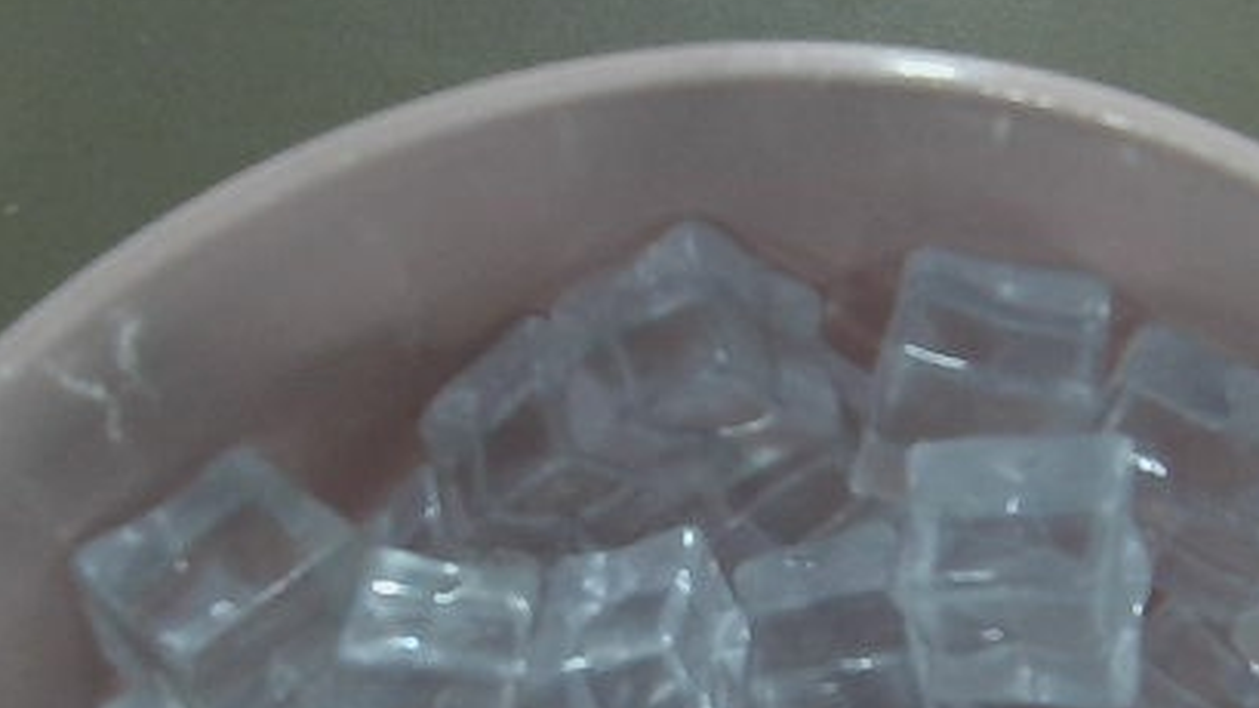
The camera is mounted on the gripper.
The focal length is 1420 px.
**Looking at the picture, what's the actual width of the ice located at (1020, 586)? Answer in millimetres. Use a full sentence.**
A grasp on the ice located at (1020, 586) requires a jaw opening of about 25 millimetres.

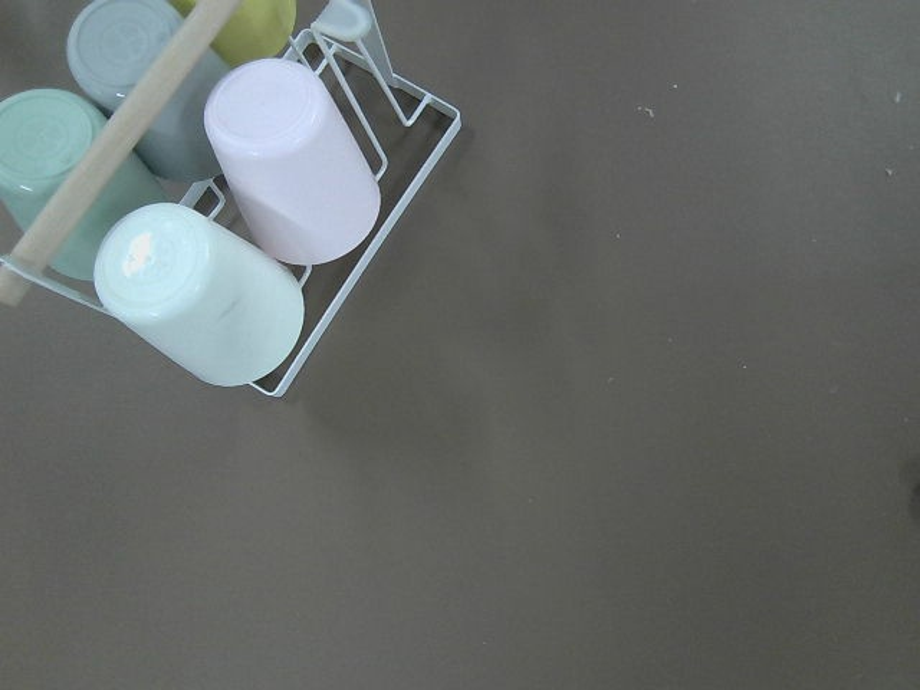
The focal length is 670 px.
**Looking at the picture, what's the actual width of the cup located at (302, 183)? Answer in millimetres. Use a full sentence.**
A grasp on the cup located at (302, 183) requires a jaw opening of about 62 millimetres.

